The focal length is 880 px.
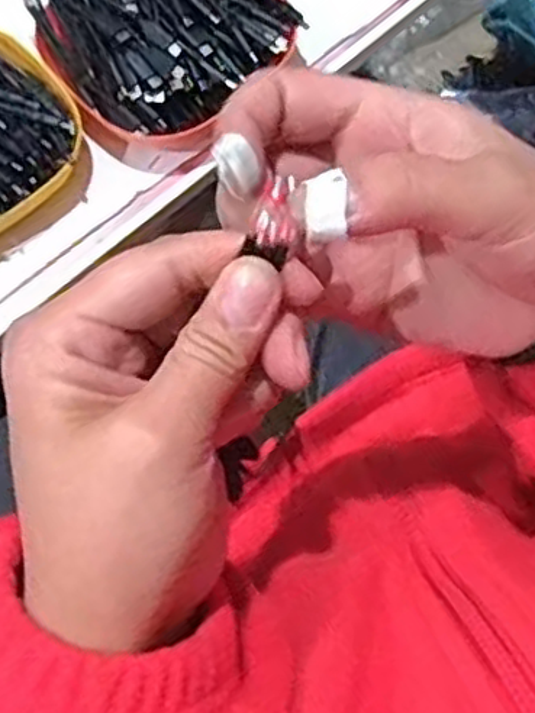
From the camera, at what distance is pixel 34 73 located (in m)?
0.490

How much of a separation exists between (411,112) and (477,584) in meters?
0.158

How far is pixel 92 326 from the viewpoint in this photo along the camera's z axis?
0.230 meters

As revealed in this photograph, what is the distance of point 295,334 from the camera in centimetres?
24.3

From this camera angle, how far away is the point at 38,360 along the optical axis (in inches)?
9.00

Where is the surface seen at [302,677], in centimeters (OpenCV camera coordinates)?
(1.1, 10.3, 29.4)

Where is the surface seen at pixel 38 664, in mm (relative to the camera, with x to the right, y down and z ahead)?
(-58, 77, 231)

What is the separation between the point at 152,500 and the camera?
22.0cm

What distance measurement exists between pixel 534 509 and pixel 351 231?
181mm

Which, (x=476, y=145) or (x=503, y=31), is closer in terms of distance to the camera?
(x=476, y=145)

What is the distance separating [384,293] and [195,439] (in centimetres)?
9.5

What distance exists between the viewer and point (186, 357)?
231 millimetres

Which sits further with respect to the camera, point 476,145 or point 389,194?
point 476,145

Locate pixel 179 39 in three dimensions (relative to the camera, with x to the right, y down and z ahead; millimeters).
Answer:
(-49, -175, 471)

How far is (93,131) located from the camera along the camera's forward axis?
0.504 meters

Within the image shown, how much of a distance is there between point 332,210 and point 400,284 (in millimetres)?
68

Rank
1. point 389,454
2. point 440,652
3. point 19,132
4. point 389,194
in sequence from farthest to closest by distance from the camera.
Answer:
point 19,132 > point 389,454 > point 440,652 > point 389,194

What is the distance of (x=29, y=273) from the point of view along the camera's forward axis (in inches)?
18.96

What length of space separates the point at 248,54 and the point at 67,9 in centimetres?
11.0

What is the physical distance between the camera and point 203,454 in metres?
0.227

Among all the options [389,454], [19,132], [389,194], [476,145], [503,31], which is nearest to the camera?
[389,194]

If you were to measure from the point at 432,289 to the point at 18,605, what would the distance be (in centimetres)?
15.5

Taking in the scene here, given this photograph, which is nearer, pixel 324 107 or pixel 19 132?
pixel 324 107
